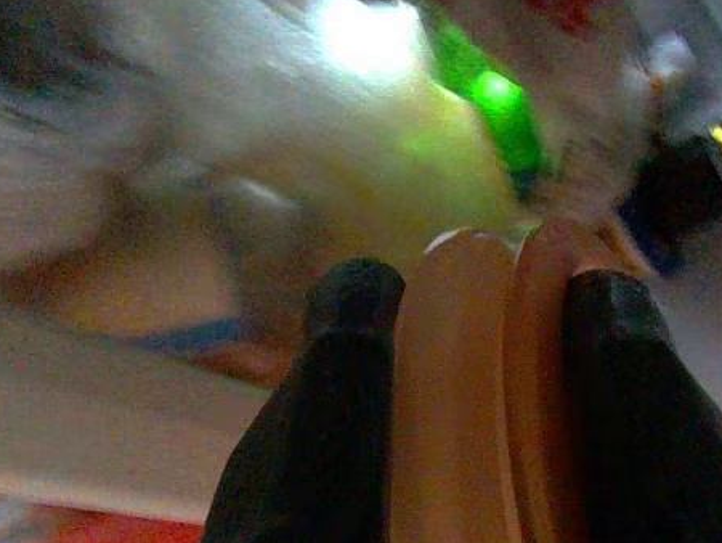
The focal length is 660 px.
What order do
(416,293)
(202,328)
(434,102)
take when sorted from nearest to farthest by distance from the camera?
1. (416,293)
2. (202,328)
3. (434,102)

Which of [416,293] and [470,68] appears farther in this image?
[470,68]

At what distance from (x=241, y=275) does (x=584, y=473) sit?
0.272 metres

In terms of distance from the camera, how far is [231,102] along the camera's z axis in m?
0.326

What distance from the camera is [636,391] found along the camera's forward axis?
6.5 centimetres

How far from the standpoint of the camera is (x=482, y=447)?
2.86 inches

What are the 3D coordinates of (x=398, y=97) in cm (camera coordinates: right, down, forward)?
(2.4, -10.7, 39.8)

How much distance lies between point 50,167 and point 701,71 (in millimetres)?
526

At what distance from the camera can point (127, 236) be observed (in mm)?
307

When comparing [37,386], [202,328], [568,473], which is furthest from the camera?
[202,328]

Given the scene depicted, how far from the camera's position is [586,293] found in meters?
0.086

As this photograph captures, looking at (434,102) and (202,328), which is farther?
(434,102)

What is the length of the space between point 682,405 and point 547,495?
17 millimetres

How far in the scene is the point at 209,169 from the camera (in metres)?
0.331

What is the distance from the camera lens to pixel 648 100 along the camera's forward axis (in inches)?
16.20

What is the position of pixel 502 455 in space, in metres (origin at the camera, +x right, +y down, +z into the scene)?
(0.016, 0.020, 0.071)

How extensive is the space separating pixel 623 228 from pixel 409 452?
415 millimetres

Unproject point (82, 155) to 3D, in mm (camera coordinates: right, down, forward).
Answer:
(-92, -39, 227)

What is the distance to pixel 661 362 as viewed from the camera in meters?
0.068

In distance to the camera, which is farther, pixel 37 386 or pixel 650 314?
pixel 37 386

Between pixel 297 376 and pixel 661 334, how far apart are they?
0.143ft

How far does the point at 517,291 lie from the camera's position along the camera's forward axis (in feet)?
0.289

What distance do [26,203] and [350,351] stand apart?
0.609 ft
